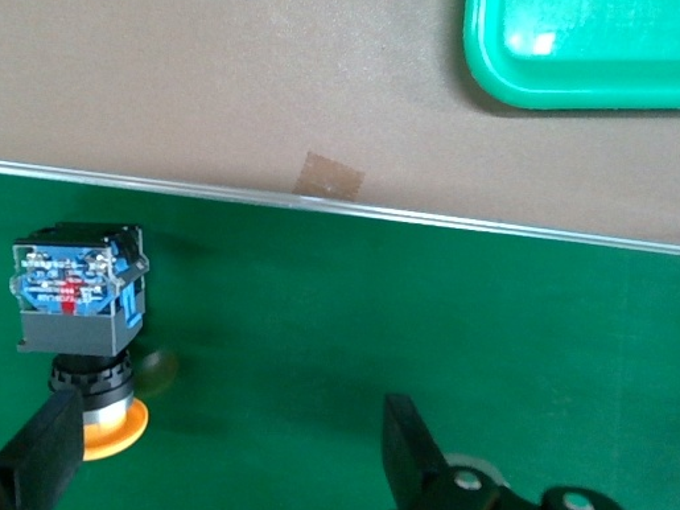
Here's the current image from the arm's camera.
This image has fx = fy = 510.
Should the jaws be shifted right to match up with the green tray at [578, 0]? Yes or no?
yes
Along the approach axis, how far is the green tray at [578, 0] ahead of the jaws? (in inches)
~2.8 inches
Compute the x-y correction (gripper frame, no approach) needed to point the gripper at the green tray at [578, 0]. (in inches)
right 5.7 inches / up 5.8 inches
